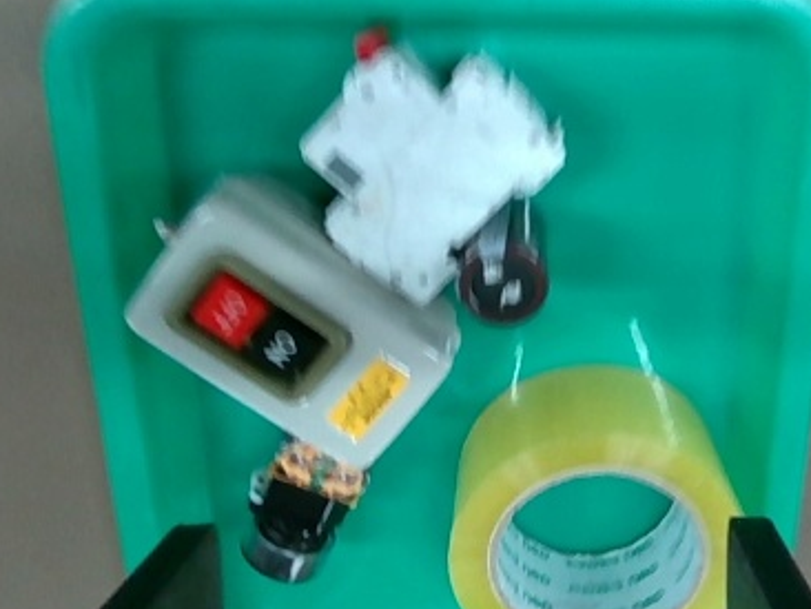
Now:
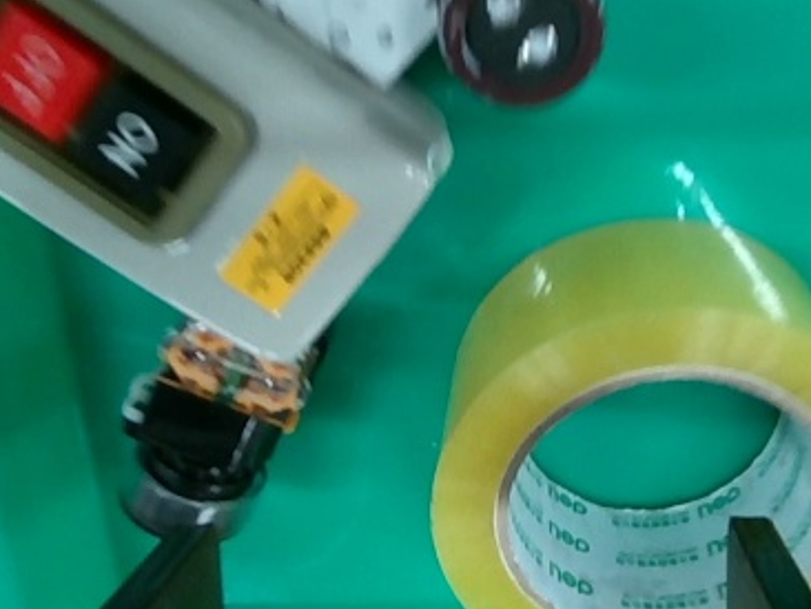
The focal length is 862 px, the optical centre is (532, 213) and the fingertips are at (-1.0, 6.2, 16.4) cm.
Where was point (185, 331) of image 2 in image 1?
[292, 445]
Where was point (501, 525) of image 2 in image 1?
[492, 566]
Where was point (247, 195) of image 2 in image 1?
[344, 374]
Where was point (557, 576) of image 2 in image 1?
[527, 600]
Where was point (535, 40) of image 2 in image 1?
[509, 289]
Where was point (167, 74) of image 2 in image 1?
[302, 311]
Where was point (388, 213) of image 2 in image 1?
[425, 382]
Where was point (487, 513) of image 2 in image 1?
[483, 558]
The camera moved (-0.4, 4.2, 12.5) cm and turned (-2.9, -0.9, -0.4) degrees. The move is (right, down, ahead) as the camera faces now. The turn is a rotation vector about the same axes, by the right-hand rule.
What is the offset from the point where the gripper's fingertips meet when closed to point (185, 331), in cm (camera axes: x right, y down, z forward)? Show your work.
Match in image 1: (292, 445)
Lens distortion: small
Corrected for the turn = (292, 445) rotated by (2.9, 0.9, 0.4) degrees = (308, 396)
Shift in x = 308 - 185 = 123 px
Pixels from centre = 308 - 532 = -224 px
Depth = (focal length * move right - pixels from centre * move ahead) / shift = (862 * (-0.4) - (-224) * 12.5) / 123 = (-344.8 - (-2800)) / 123 = 2455.2 / 123 = 20.0 cm
Right of the camera = (x - centre x) * depth / focal length = (185 - 532) * 20.0 / 862 = -8.1 cm
Down from the camera = (y - centre y) * depth / focal length = (331 - 213) * 20.0 / 862 = 2.7 cm
Offset = (right, down, depth) - fingertips = (-8.1, 2.7, 20.0) - (-1.0, 6.2, 16.4) = (-7.1, -3.5, 3.6) cm
Is that point where the fingertips would close? no
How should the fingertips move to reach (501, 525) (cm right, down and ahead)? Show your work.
Match in image 1: (492, 566)
Lens distortion: small
Corrected for the turn = (492, 566) rotated by (2.9, 0.9, 0.4) degrees = (504, 516)
Shift in y = 516 - 525 = -9 px, too small to triangulate
Estimated depth ~ 20.0 cm
Right of the camera = (x - centre x) * depth / focal length = (501 - 532) * 20.0 / 862 = -0.7 cm
Down from the camera = (y - centre y) * depth / focal length = (525 - 213) * 20.0 / 862 = 7.2 cm
Offset = (right, down, depth) - fingertips = (-0.7, 7.2, 20.0) - (-1.0, 6.2, 16.4) = (0.3, 1.0, 3.6) cm
Is that point where the fingertips would close? no
